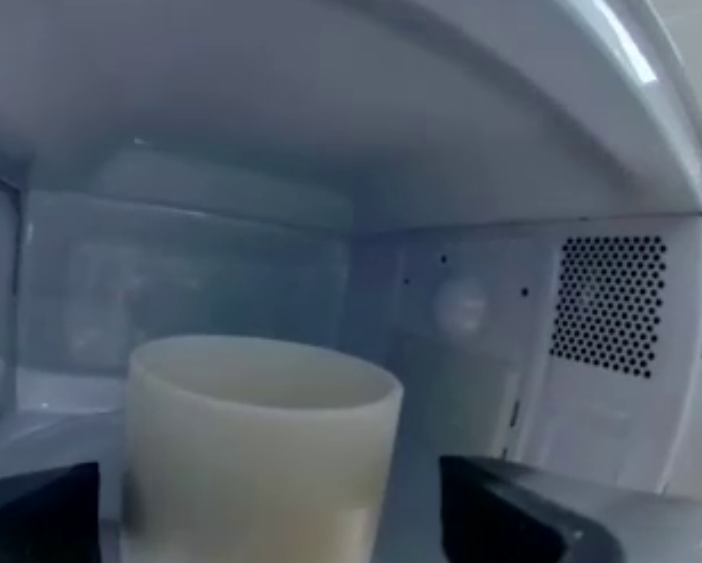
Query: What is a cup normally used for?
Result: Holding drinks.
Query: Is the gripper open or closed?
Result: The gripper is open, with its two dark fingers spread apart.
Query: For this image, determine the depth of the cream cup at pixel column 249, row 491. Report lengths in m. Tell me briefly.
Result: About 0.069 m from the camera.
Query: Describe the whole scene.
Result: A cream-coloured cup stands inside a white, box-like compartment that looks like the inside of a microwave. One side wall has a patch of small dark holes and a round bump. Two dark gripper fingers reach in from the bottom of the view.
